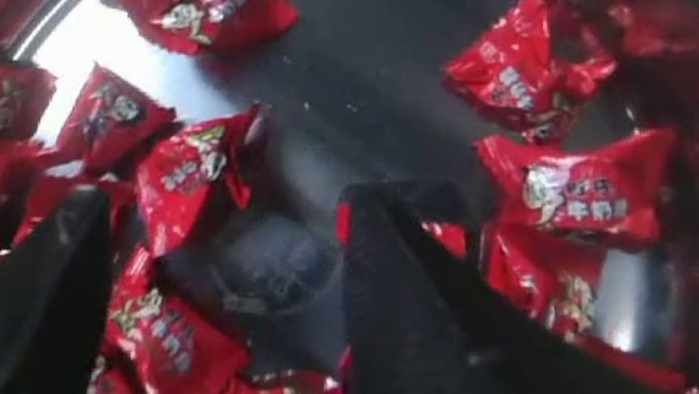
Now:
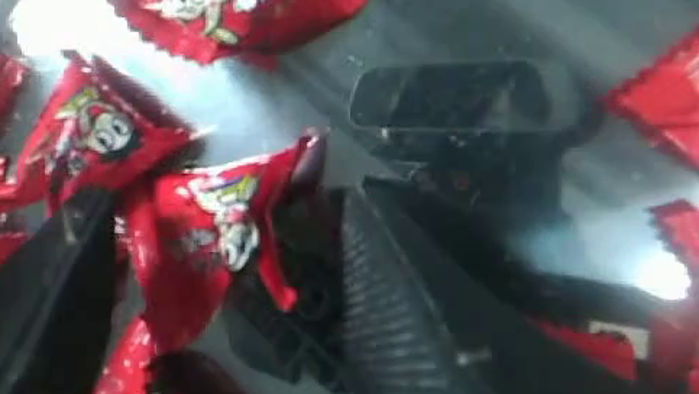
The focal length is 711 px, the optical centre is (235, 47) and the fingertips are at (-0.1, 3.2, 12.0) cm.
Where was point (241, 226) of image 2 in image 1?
[215, 153]
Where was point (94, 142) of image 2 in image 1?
[114, 114]
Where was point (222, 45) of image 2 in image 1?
[201, 45]
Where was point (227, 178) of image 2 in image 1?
[206, 126]
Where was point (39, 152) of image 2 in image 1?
[77, 121]
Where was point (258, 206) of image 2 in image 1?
[226, 143]
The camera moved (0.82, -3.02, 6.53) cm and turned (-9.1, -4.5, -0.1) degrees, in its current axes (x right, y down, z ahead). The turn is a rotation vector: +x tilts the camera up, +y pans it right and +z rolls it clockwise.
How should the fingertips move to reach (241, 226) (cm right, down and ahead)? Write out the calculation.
In image 1: (215, 153)
Lens distortion: small
Corrected for the turn = (215, 153) rotated by (9.1, 4.5, 0.1) degrees = (271, 39)
Disparity in y = 39 - 226 = -187 px
Pixels from centre = 39 - 47 = -8 px
Depth = (focal length * move down - pixels from centre * move ahead) / disparity = (711 * (-3.02) - (-8) * 6.53) / (-187) = (-2147.22 - (-52.24)) / (-187) = -2094.98 / (-187) = 11.2 cm
Right of the camera = (x - centre x) * depth / focal length = (241 - 235) * 11.2 / 711 = 0.1 cm
Down from the camera = (y - centre y) * depth / focal length = (226 - 47) * 11.2 / 711 = 2.8 cm
From the fingertips = (right, down, depth) - fingertips = (0.1, 2.8, 11.2) - (-0.1, 3.2, 12.0) = (0.2, -0.4, -0.8) cm
Between the fingers? yes
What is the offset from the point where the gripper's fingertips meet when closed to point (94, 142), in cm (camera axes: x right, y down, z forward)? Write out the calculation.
In image 1: (114, 114)
Lens distortion: small
Corrected for the turn = (114, 114) rotated by (9.1, 4.5, 0.1) degrees = (171, 0)
Disparity in y = 0 - 142 = -142 px
Pixels from centre = 0 - 47 = -47 px
Depth = (focal length * move down - pixels from centre * move ahead) / disparity = (711 * (-3.02) - (-47) * 6.53) / (-142) = (-2147.22 - (-306.91)) / (-142) = -1840.31 / (-142) = 13.0 cm
Right of the camera = (x - centre x) * depth / focal length = (94 - 235) * 13.0 / 711 = -2.6 cm
Down from the camera = (y - centre y) * depth / focal length = (142 - 47) * 13.0 / 711 = 1.7 cm
From the fingertips = (right, down, depth) - fingertips = (-2.6, 1.7, 13.0) - (-0.1, 3.2, 12.0) = (-2.5, -1.5, 1.0) cm
Between the fingers? maybe
